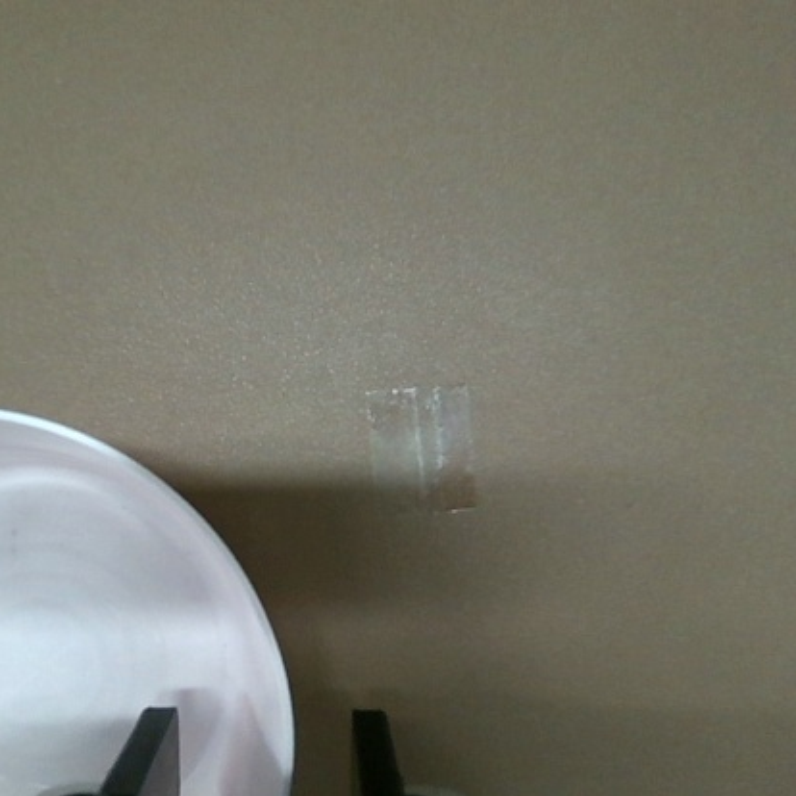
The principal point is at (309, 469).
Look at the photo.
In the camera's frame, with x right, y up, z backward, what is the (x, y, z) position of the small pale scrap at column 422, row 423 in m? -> (0.026, 0.010, -0.171)
